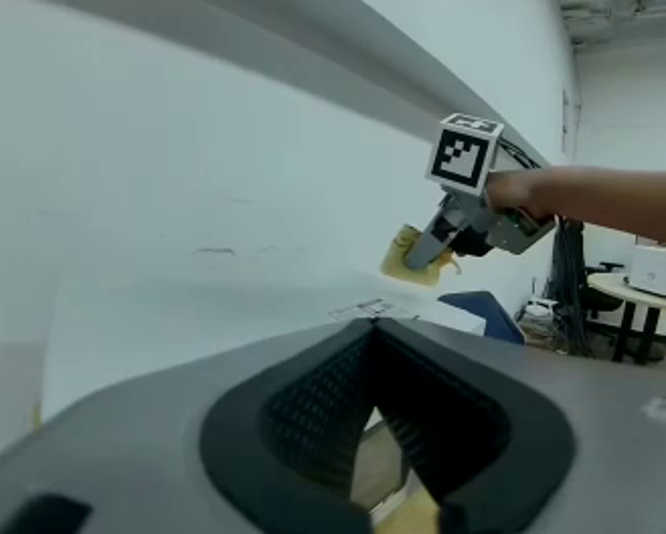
- measured depth of the spot at pixel (596, 142): 266 centimetres
- depth reading for the spot at pixel (537, 154): 154 centimetres
- distance from the spot at pixel (276, 168) to the spot at pixel (590, 23): 400 centimetres
- direct distance the spot at pixel (596, 142)–the spot at pixel (158, 154): 423 centimetres
- distance from camera to the spot at pixel (158, 154): 45 centimetres
- the spot at pixel (276, 168)/the spot at pixel (438, 98) closer to camera: the spot at pixel (276, 168)
